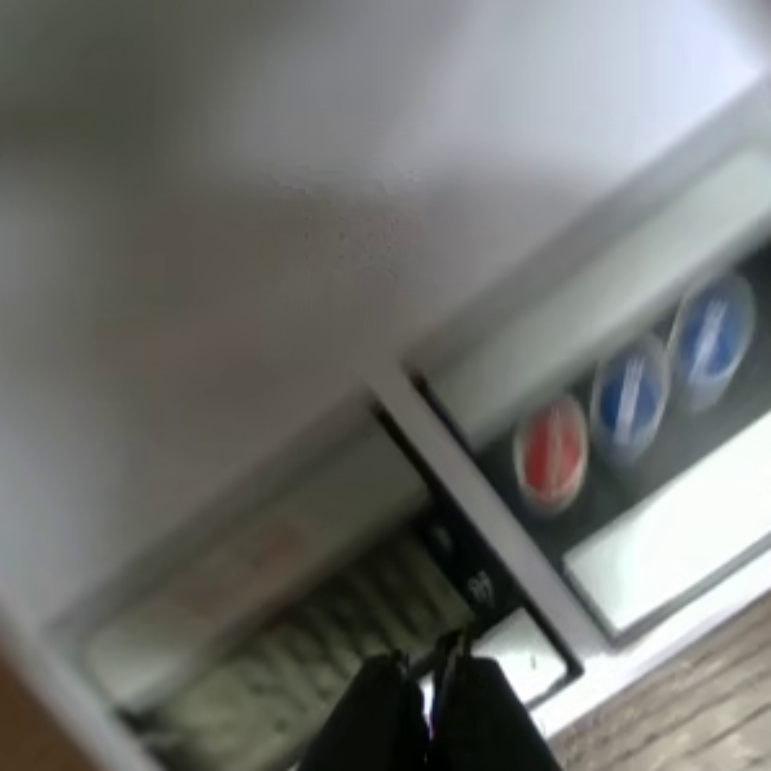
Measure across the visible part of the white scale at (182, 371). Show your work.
Physical size ≈ 12.7 cm
Edge pixels: (148, 19), (606, 699)
Size in pixels = √((606 - 148)² + (699 - 19)²) = 820 px
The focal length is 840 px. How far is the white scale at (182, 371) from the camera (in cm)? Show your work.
Depth = focal length · physical size / size in pixels = 840 · 12.7 / 820 = 13.0 cm
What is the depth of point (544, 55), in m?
0.13
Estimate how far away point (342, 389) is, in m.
0.13
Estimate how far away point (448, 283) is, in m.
0.13
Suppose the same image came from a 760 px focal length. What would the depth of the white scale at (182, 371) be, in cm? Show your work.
Depth = focal length · physical size / size in pixels = 760 · 12.7 / 820 = 11.8 cm
